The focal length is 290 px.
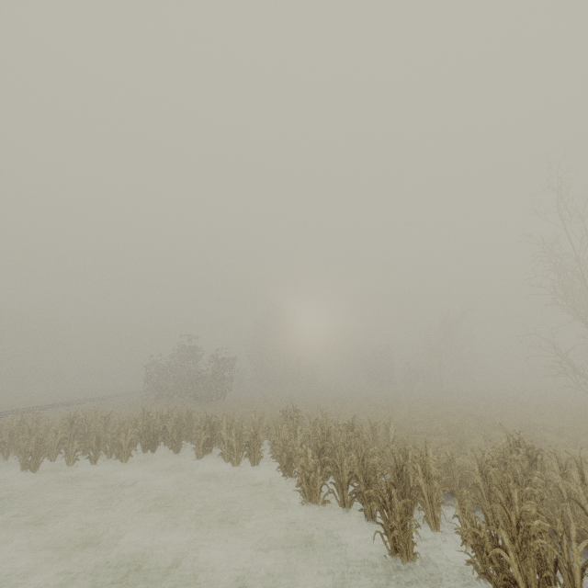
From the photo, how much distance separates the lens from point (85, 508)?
9.20 metres

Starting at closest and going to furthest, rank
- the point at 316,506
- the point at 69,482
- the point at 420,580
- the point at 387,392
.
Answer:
the point at 420,580 → the point at 316,506 → the point at 69,482 → the point at 387,392

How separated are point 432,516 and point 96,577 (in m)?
7.60

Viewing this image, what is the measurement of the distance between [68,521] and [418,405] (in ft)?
75.7

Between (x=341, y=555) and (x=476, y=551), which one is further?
(x=341, y=555)

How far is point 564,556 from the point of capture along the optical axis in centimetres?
466

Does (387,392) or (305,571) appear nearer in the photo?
(305,571)

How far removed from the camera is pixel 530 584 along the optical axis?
14.0 ft

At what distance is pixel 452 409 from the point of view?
2194 centimetres

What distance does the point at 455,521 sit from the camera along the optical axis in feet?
24.4

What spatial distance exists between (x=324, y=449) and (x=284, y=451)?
5.60 feet

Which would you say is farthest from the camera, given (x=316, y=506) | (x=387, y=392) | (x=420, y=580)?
(x=387, y=392)

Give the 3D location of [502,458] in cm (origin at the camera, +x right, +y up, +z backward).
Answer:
(533, -422, -753)

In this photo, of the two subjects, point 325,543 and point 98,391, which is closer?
point 325,543

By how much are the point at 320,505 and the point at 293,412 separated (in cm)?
598

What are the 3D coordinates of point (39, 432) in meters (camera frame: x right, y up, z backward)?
(-11.87, -6.46, -13.73)

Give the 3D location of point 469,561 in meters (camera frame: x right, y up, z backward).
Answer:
(3.30, -5.02, -5.51)

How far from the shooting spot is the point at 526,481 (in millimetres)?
6262
